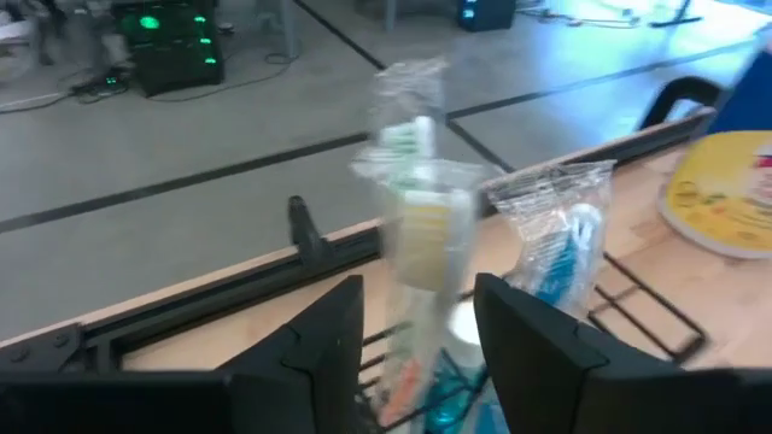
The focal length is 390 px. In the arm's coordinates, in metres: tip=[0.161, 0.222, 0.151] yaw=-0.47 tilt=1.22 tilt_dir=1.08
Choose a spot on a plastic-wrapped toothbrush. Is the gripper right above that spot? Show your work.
Plastic-wrapped toothbrush: pixel (410, 205)
Spot straight below the gripper: (424, 288)
Offset right in the picture: about -0.005 m
Offset up in the picture: about 0.008 m
Picture right, in the arm's axes = (cos(yaw), sin(yaw)) = (cos(-0.47), sin(-0.47)) = (0.892, -0.453)
Picture up, in the arm's axes = (-sin(yaw), cos(yaw)) = (0.453, 0.892)
Move = offset right * picture right + offset up * picture up = -0.005 * (0.892, -0.453) + 0.008 * (0.453, 0.892) = (-0.001, 0.009) m
Target = tip + move = (0.161, 0.222) + (-0.001, 0.009) = (0.160, 0.231) m
Length of the move = sqrt((-0.001)^2 + 0.009^2) = 0.009 m
Lined up (within 0.02 m)? 0.009 < 0.02, so yes
